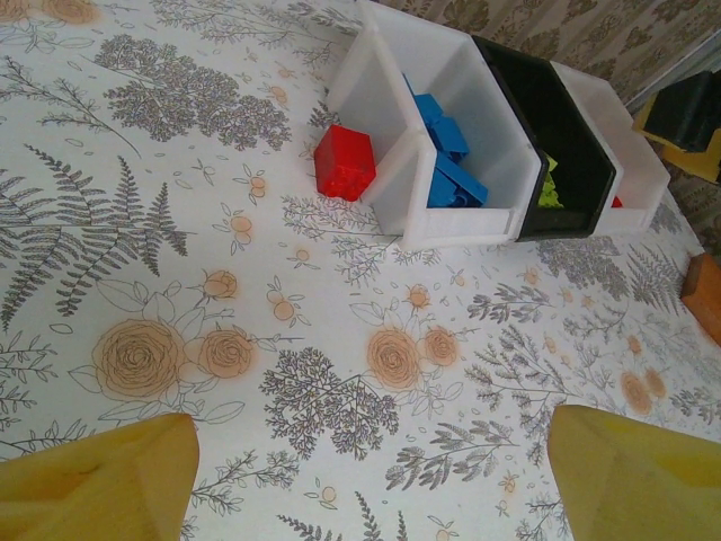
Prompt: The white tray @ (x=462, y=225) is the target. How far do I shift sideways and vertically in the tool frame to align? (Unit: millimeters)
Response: To line the gripper up with the white tray @ (x=462, y=225) in its own frame, it should move 68mm right and 37mm down.

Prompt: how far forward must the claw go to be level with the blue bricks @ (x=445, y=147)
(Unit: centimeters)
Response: Along the gripper's pointing direction, the blue bricks @ (x=445, y=147) lies ahead of the fingertips by 30.2cm.

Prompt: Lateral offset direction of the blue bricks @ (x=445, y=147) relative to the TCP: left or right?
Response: Measured against the claw, the blue bricks @ (x=445, y=147) lies right.

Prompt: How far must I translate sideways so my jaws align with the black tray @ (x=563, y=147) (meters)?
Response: For the fingers to line up with the black tray @ (x=563, y=147), the hand should shift 0.196m right.

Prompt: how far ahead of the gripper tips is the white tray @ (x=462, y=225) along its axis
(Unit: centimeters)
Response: Measured along the approach axis, the fingertips are short of the white tray @ (x=462, y=225) by 22.9cm.

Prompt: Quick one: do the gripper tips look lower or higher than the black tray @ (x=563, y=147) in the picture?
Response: In the picture, the gripper tips appear lower than the black tray @ (x=563, y=147).

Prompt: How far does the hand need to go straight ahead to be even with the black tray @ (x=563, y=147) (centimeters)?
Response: The gripper's remaining advance to be level with the black tray @ (x=563, y=147) is 37.7cm.

